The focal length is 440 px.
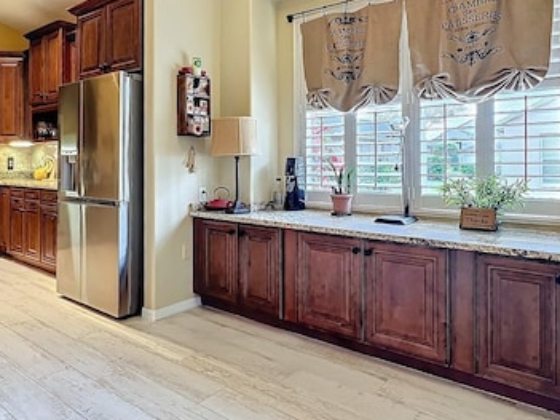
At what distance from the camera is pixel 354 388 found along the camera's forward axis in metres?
2.67

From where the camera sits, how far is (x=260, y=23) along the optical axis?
3.89 m

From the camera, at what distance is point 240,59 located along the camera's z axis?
387cm

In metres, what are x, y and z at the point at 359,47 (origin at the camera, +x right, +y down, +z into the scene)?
(0.65, -1.37, 3.60)

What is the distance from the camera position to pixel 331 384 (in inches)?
107

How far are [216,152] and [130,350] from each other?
5.38ft

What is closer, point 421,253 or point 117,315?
point 421,253

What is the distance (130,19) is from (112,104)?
2.59ft

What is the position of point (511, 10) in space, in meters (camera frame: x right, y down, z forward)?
(1.52, -1.33, 2.92)

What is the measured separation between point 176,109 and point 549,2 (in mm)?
2770

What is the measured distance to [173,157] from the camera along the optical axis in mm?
3661

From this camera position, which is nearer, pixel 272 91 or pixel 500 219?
pixel 500 219

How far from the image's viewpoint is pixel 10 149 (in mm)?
6212

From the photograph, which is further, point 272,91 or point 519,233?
point 272,91

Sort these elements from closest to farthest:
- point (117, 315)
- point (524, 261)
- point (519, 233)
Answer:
point (524, 261) → point (519, 233) → point (117, 315)

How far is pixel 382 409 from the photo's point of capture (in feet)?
8.08

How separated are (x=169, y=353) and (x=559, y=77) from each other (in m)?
3.11

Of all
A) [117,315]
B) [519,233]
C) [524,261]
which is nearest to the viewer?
[524,261]

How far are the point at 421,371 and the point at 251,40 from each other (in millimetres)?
2878

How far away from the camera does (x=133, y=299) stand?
3.66 metres

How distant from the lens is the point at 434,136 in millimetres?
3372

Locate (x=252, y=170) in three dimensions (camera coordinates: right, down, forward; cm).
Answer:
(-26, -38, 396)

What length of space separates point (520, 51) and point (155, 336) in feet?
10.5
